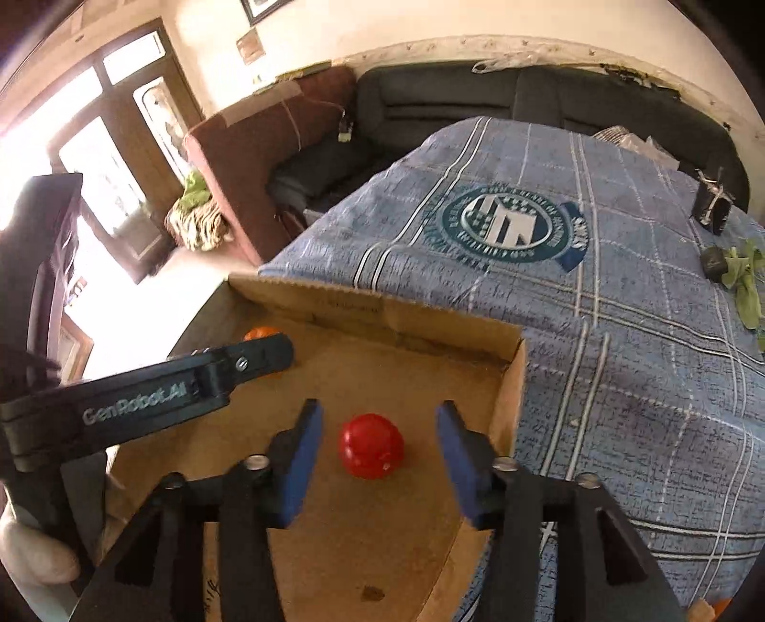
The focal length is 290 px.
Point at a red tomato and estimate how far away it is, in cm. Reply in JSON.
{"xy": [372, 445], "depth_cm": 12.2}
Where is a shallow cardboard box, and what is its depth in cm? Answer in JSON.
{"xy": [382, 311], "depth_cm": 16.0}
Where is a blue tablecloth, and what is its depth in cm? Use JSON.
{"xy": [621, 311], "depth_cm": 15.3}
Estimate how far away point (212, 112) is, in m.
2.03
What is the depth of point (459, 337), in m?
0.15
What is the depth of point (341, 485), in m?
0.13
